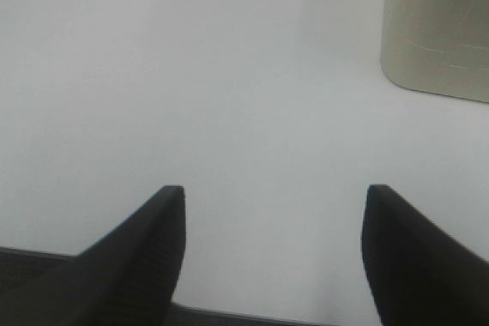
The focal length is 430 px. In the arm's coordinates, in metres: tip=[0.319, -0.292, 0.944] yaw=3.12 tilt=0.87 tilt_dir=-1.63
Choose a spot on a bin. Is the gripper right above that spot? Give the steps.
Bin: pixel (472, 9)
Going straight down, the gripper lands at: (253, 293)
Offset right in the picture ≈ 0.151 m
Offset up in the picture ≈ 0.177 m
Picture right, in the arm's axes = (cos(yaw), sin(yaw)) = (cos(3.12), sin(3.12)) = (-1.000, 0.022)
Picture up, in the arm's axes = (-sin(yaw), cos(yaw)) = (-0.022, -1.000)
Move = offset right × picture right + offset up × picture up = 0.151 × (-1.000, 0.022) + 0.177 × (-0.022, -1.000) = (-0.155, -0.174) m
Goal = tip + move = (0.319, -0.292) + (-0.155, -0.174) = (0.164, -0.466) m
Length of the move = √((-0.155)² + (-0.174)²) = 0.233 m
Lined up (within 0.02 m)? 0.233 ≥ 0.02, so no
